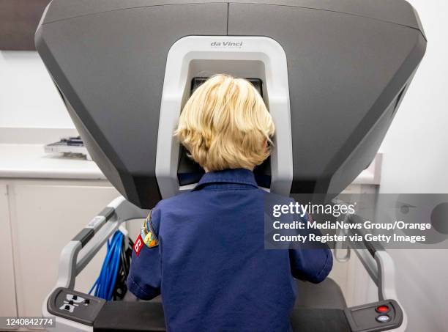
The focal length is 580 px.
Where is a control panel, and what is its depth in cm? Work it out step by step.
Position in the image: (75, 305)
Edge pixels: (48, 300), (99, 311)
Span in the image = √((99 − 48)² + (311 − 300)²) = 52 px
Actual span ≈ 12.7 cm
Depth = focal length × actual span ÷ span in the image = 580 × 12.7 ÷ 52 = 141.7 cm
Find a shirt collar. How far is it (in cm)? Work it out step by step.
Position in the image: (228, 177)
Edge pixels: (199, 180), (254, 176)
Span in the image = √((254 − 199)² + (180 − 176)²) = 55 px
Actual span ≈ 13.2 cm
Depth = focal length × actual span ÷ span in the image = 580 × 13.2 ÷ 55 = 139.2 cm
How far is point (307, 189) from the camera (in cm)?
136.9
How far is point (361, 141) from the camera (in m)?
1.346
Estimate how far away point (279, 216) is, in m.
1.372
